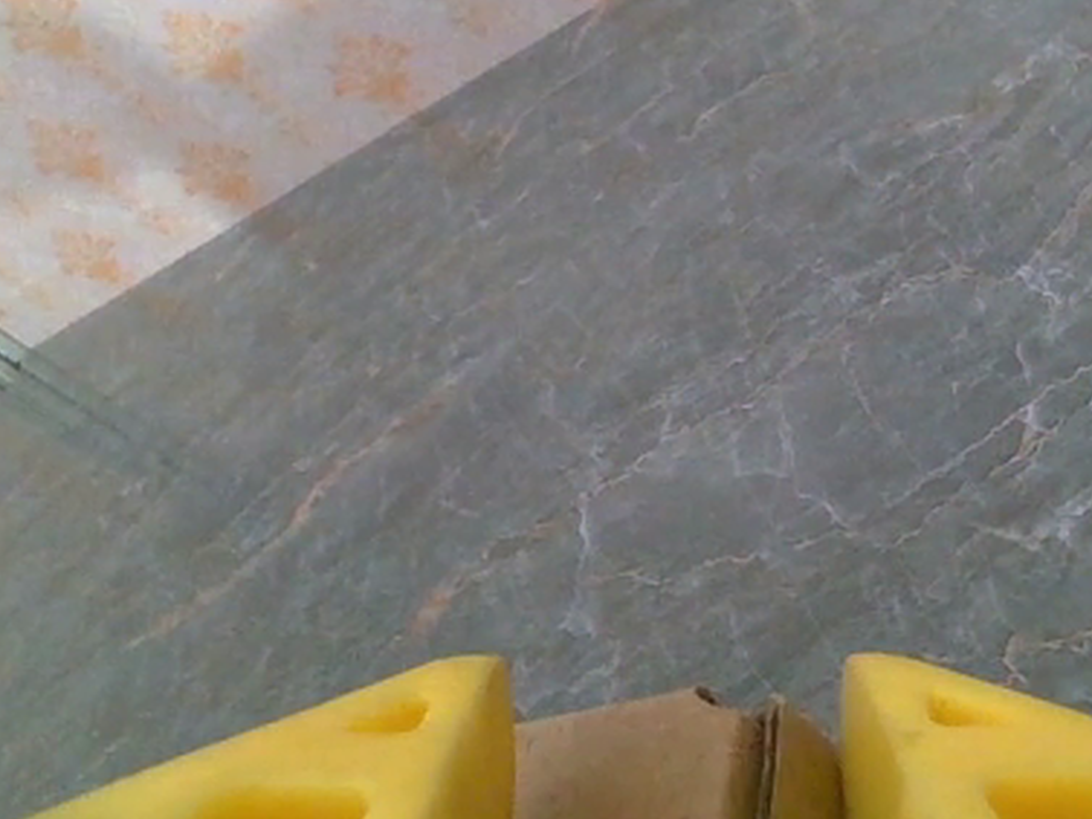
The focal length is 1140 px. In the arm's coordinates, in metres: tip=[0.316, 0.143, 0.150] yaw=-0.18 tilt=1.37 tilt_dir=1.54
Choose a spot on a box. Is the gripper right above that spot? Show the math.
Box: at (618, 794)
Spot straight below the gripper: (708, 731)
Error right in the picture ≈ -0.010 m
Error up in the picture ≈ -0.003 m
Picture right, in the arm's axes = (cos(yaw), sin(yaw)) = (cos(-0.18), sin(-0.18)) = (0.984, -0.179)
Picture up, in the arm's axes = (-sin(yaw), cos(yaw)) = (0.179, 0.984)
Move = error right × picture right + error up × picture up = -0.010 × (0.984, -0.179) + (-0.003) × (0.179, 0.984) = (-0.010, -0.001) m
Goal = tip + move = (0.316, 0.143) + (-0.010, -0.001) = (0.306, 0.142) m
Length of the move = √((-0.010)² + (-0.001)²) = 0.010 m
Lined up (within 0.02 m)? 0.010 < 0.02, so yes
